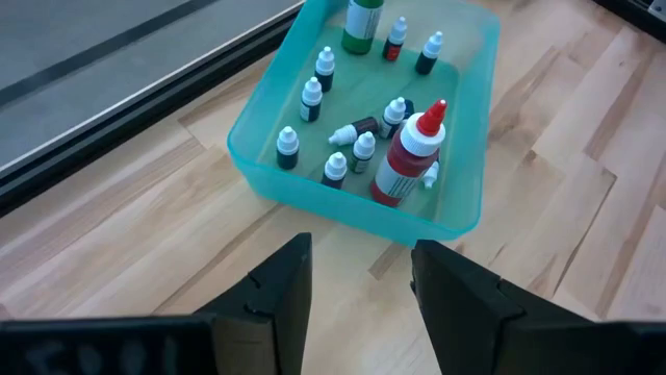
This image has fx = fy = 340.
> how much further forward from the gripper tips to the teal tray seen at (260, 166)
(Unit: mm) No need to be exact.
about 127 millimetres
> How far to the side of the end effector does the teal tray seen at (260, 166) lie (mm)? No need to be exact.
left 62 millimetres
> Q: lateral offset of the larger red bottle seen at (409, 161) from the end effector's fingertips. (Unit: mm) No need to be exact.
right 41 millimetres
